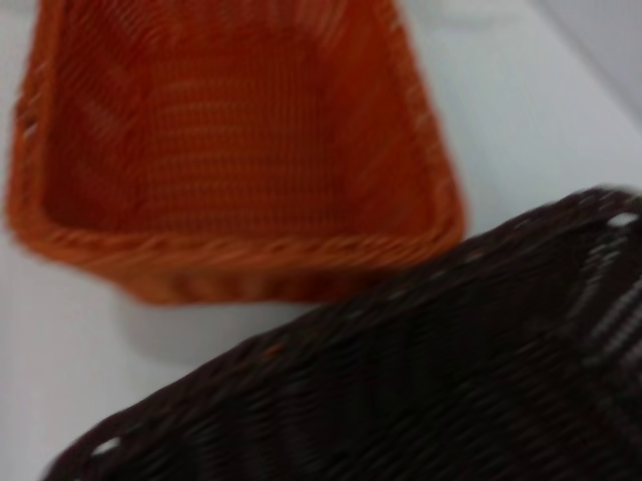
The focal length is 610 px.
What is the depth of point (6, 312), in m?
0.33
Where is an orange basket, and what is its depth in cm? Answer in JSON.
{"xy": [232, 150], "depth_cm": 39.5}
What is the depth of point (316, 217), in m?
0.37
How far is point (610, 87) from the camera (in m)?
0.49
